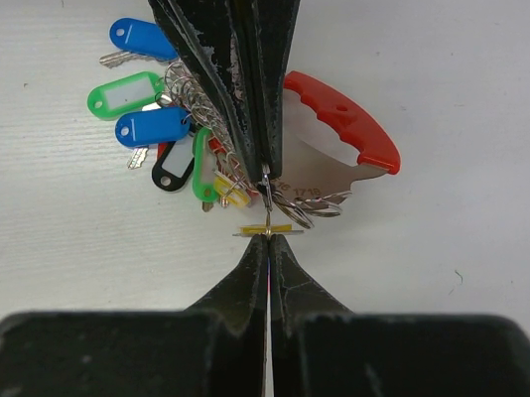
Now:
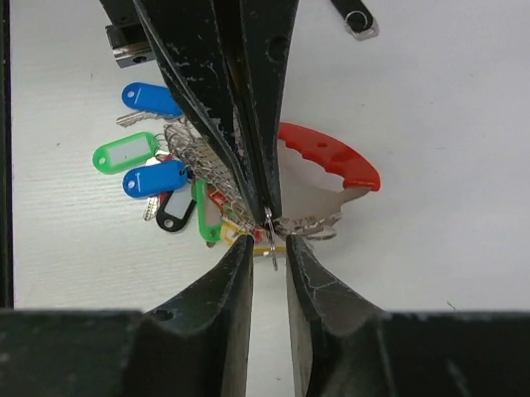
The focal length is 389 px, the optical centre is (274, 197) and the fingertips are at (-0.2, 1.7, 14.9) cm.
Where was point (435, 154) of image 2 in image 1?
[452, 112]
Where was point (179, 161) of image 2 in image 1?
[180, 108]
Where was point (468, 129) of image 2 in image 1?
[489, 85]
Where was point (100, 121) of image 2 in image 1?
[76, 59]
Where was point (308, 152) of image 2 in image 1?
[323, 112]
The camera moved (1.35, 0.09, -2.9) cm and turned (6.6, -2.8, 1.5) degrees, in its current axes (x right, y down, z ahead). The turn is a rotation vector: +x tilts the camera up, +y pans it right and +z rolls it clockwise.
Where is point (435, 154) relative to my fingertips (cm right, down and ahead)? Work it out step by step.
Match in image 1: (452, 112)
Lens distortion: small
With the camera's turn undone = (452, 112) rotated by (-6.6, 2.8, -1.5) degrees = (470, 152)
Shift in x = 470 - 435 = 35 px
Pixels from centre = 470 - 274 = 196 px
Depth = (focal length * move right - pixels from centre * move ahead) / shift = (389 * 1.35 - 196 * (-2.9)) / 35 = (525.15 - (-568.4)) / 35 = 1093.55 / 35 = 31.2 cm
Right of the camera = (x - centre x) * depth / focal length = (435 - 274) * 31.2 / 389 = 12.9 cm
Down from the camera = (y - centre y) * depth / focal length = (154 - 197) * 31.2 / 389 = -3.4 cm
Offset = (right, down, depth) - fingertips = (12.9, -3.4, 31.2) - (-0.2, 1.7, 14.9) = (13.1, -5.1, 16.3) cm
Would closing now pinch that exact spot? no
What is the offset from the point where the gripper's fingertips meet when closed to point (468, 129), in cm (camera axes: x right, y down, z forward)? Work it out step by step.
Match in image 1: (489, 85)
Lens distortion: small
With the camera's turn undone = (489, 85) rotated by (-6.6, 2.8, -1.5) degrees = (506, 124)
Shift in x = 506 - 468 = 38 px
Pixels from centre = 506 - 274 = 232 px
Depth = (focal length * move right - pixels from centre * move ahead) / shift = (389 * 1.35 - 232 * (-2.9)) / 38 = (525.15 - (-672.8)) / 38 = 1197.95 / 38 = 31.5 cm
Right of the camera ~ 15.8 cm
Down from the camera ~ -5.6 cm
Offset = (right, down, depth) - fingertips = (15.8, -5.6, 31.5) - (-0.2, 1.7, 14.9) = (16.0, -7.3, 16.6) cm
Would closing now pinch that exact spot? no
